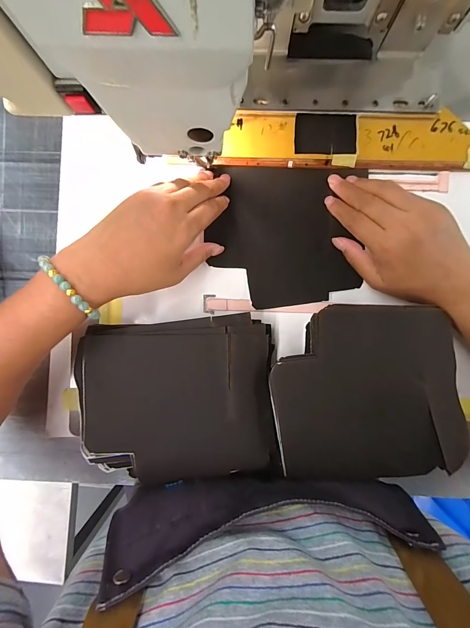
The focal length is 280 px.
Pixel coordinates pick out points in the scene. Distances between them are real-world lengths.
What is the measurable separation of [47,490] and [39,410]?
42.0 centimetres

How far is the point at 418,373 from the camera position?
0.255 metres

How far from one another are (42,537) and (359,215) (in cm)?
79.2

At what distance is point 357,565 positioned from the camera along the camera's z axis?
193mm

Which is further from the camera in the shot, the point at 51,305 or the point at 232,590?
the point at 51,305

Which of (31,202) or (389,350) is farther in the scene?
(31,202)

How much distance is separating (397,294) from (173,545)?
289mm

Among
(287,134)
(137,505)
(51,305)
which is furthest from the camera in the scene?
(287,134)

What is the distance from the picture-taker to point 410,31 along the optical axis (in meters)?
0.259

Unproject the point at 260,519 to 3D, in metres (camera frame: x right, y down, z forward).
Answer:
(0.021, 0.168, 0.232)

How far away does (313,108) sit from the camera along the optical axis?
29.1cm

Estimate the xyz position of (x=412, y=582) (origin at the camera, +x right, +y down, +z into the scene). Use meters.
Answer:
(0.120, 0.181, 0.192)

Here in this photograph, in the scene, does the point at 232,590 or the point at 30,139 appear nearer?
the point at 232,590

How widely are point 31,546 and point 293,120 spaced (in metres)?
0.834

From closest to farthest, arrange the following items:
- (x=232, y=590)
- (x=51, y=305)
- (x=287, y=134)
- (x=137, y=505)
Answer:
(x=232, y=590) < (x=51, y=305) < (x=137, y=505) < (x=287, y=134)

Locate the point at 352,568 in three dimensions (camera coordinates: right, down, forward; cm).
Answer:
(8.0, 17.3, 19.3)

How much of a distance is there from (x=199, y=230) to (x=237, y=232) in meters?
0.064

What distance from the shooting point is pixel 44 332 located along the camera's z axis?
222 mm

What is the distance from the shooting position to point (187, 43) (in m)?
0.120

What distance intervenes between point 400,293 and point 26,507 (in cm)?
75.3

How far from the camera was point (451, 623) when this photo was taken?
17.1cm

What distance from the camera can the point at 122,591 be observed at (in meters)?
0.182

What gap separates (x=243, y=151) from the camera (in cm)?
30.1
